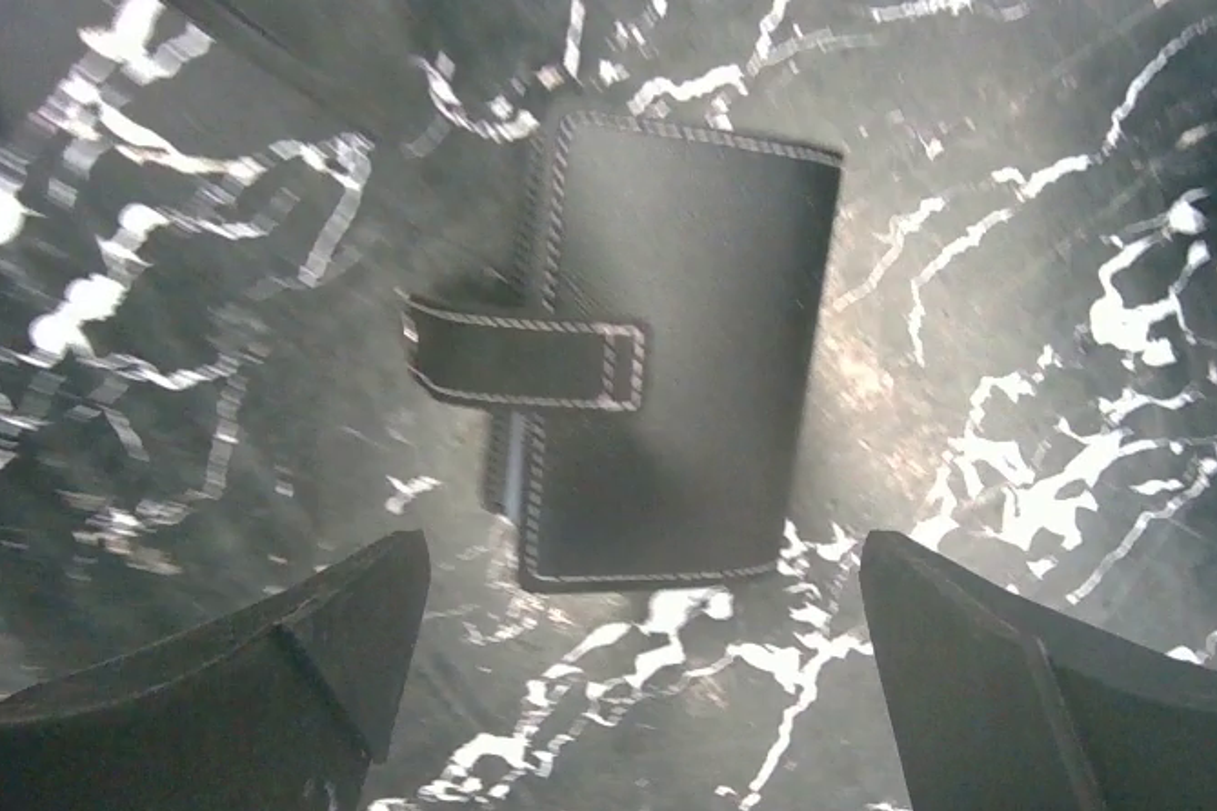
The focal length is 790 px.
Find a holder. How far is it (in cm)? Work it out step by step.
Pixel: (679, 348)
Endpoints: (566, 592), (644, 118)
Span in pixels = sqrt((644 - 566)^2 + (592 - 118)^2) = 480 px
True span: about 11.4 cm
Distance from the camera = focal length * true span / span in pixels = 790 * 11.4 / 480 = 18.8 cm
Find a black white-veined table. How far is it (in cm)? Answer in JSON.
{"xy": [1046, 453], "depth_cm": 21.0}
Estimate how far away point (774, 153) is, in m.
0.177
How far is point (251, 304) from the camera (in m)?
0.214
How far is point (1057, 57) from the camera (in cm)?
19.2
